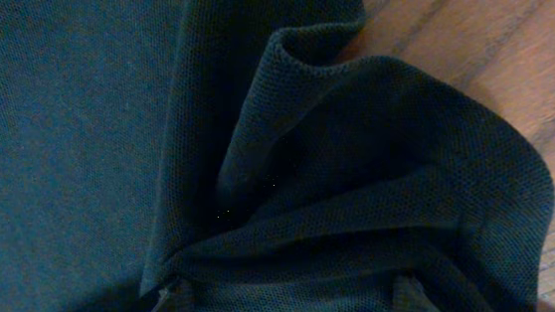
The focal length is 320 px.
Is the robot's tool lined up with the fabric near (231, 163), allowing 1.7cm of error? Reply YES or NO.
NO
